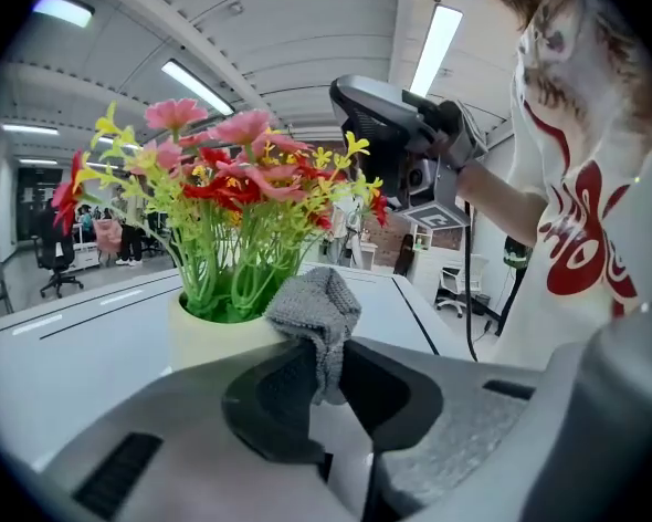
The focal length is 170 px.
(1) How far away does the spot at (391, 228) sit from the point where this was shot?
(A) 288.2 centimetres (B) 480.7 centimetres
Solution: (A)
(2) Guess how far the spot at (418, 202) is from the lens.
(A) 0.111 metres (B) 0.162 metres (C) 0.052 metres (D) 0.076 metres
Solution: (B)
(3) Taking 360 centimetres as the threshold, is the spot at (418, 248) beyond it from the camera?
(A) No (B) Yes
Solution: (A)
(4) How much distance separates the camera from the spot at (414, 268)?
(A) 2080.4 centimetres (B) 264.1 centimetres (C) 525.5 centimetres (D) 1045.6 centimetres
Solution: (B)
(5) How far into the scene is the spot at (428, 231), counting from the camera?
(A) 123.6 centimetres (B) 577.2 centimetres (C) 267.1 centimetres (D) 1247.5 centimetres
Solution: (C)
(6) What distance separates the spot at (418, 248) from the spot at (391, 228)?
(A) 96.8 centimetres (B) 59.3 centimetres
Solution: (B)
